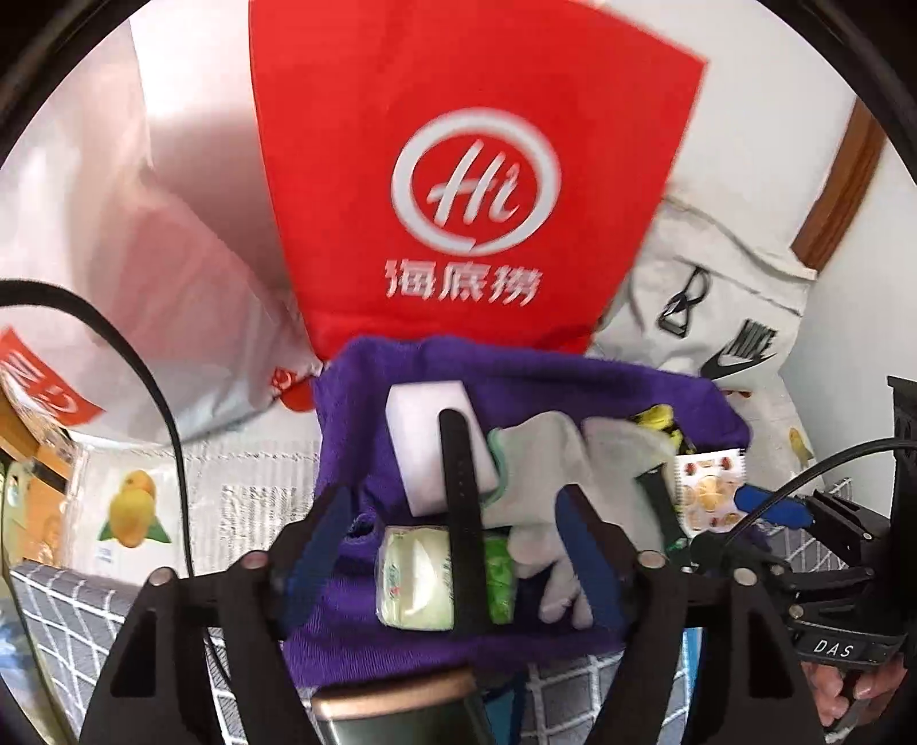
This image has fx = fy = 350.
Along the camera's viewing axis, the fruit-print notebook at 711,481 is 209 mm out.
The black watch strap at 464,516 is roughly 19 mm across.
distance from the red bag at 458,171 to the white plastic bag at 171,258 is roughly 158 mm
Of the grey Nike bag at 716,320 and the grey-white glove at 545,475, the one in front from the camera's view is the grey-white glove.
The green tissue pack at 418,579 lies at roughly 158 mm from the camera.
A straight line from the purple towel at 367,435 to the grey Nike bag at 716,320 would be 303 mm long.
